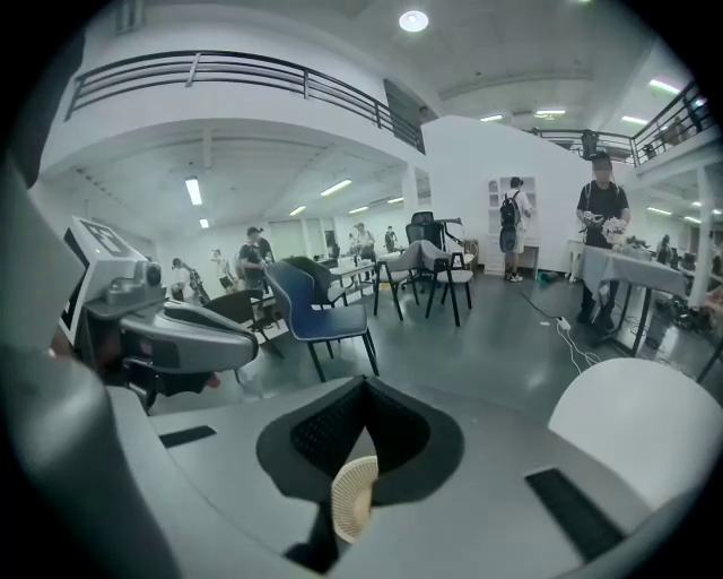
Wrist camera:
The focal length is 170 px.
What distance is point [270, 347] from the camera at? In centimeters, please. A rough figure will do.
Estimated at 156 centimeters.
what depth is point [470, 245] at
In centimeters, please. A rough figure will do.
296 centimeters from the camera.
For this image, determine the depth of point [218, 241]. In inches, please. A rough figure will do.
It's 165 inches away.
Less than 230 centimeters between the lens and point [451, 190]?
No.
